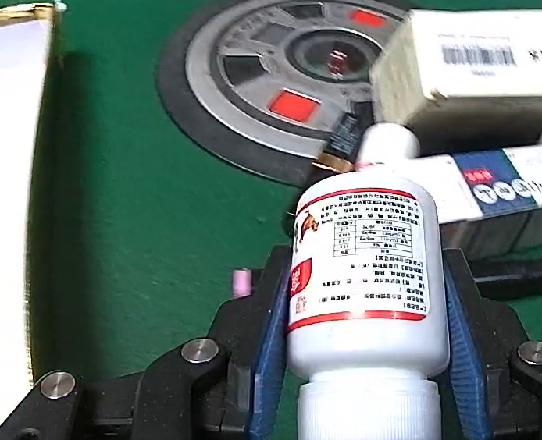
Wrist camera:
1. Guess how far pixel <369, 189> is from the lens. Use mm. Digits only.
105
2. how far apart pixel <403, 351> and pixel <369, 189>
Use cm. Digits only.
3.7
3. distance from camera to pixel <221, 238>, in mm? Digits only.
209
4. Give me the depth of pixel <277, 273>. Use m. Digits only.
0.109
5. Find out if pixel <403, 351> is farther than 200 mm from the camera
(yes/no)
No
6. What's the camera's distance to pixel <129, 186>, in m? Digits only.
0.225
